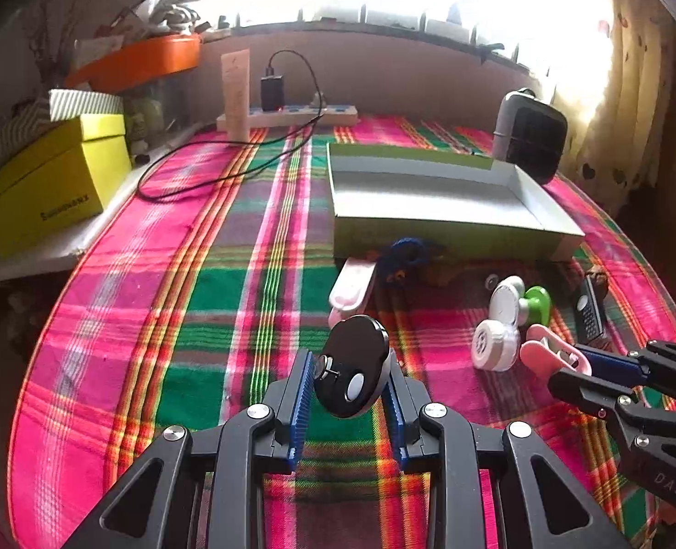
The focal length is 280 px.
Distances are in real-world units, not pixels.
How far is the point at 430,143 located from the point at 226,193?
33.4 centimetres

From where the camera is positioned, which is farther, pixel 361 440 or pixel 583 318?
pixel 583 318

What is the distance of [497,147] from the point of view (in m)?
0.34

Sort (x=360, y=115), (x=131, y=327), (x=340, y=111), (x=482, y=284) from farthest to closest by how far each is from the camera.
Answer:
1. (x=360, y=115)
2. (x=340, y=111)
3. (x=482, y=284)
4. (x=131, y=327)

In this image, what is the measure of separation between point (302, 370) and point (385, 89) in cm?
64.7

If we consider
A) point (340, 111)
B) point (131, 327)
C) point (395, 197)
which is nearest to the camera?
point (131, 327)

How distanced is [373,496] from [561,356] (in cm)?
12.6

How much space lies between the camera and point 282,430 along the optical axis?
7.2 centimetres

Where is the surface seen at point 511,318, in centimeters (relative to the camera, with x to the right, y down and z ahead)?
(9.9, 2.5, 13.8)

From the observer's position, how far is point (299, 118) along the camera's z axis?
0.43 metres

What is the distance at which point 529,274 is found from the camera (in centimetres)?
20.0

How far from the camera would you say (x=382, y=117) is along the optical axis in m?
0.53

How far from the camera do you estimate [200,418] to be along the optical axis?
0.379ft

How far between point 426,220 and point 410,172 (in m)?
0.15

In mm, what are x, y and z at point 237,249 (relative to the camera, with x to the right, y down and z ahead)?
(-76, -19, 204)

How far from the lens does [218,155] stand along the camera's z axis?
341 mm

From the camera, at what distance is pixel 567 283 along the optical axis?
194mm

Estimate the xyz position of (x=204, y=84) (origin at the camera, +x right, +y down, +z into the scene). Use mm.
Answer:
(-301, -429, 477)

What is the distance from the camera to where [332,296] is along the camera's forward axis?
0.15 metres

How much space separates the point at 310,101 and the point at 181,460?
66.1cm

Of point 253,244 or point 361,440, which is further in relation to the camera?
point 253,244

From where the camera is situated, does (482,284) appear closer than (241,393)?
No

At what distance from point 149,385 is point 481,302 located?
21.5 cm
